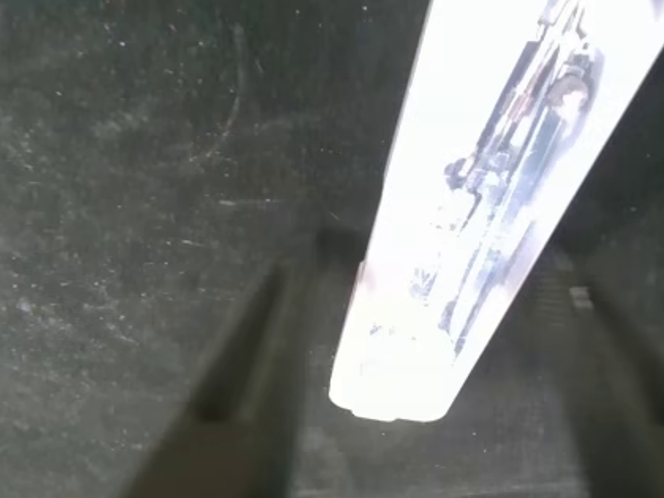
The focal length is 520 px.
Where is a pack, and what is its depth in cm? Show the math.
Pixel: (501, 171)
Edge pixels: (394, 133), (553, 227)
Span in the image = sqrt((553 - 394)^2 + (227 - 133)^2) = 185 px
Physical span ≈ 3.6 cm
Distance from the camera = focal length * physical span / span in the image = 520 * 3.6 / 185 = 10.1 cm
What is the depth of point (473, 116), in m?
0.090
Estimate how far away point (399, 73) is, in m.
0.092
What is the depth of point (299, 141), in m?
0.104
